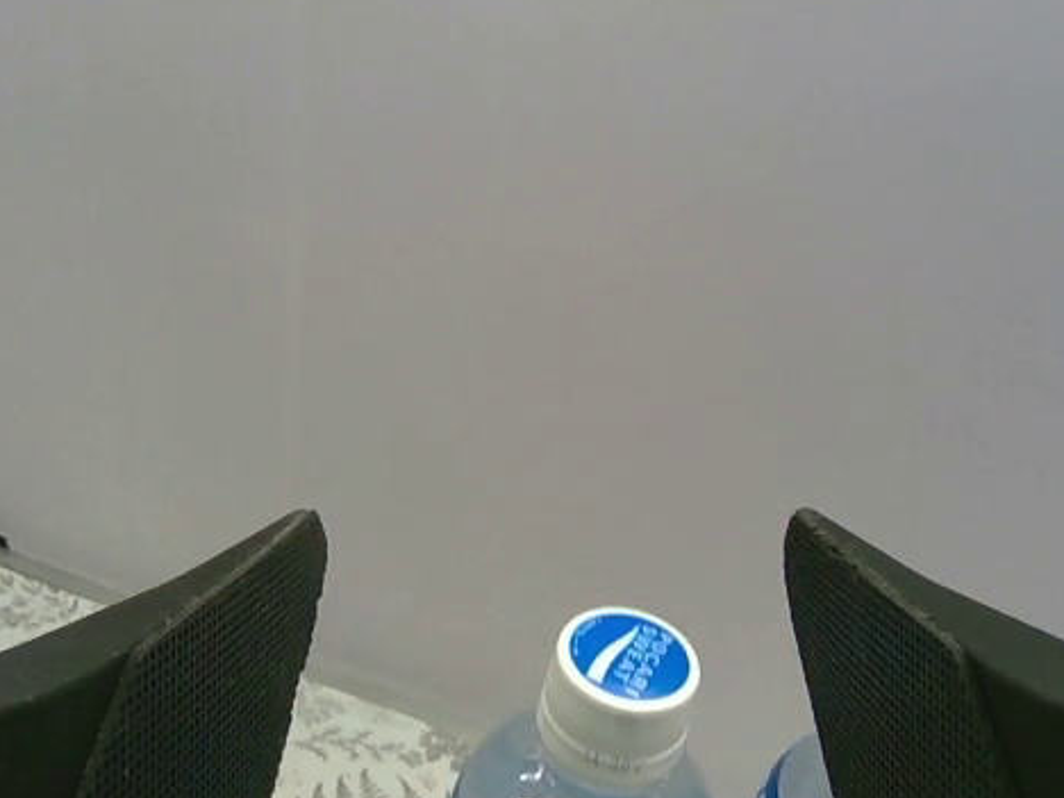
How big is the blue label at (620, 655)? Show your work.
Real size: about 2.4 cm
Edges: (571, 655), (687, 655)
Apparent size = 687 - 571 = 116 px
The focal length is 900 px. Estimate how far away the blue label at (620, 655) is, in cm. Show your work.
Depth = focal length * real size / apparent size = 900 * 2.4 / 116 = 18.6 cm
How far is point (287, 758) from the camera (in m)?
0.736
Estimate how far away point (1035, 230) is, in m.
0.522
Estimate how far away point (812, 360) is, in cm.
59.3
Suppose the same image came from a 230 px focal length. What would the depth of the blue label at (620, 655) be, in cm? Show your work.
Depth = focal length * real size / apparent size = 230 * 2.4 / 116 = 4.8 cm
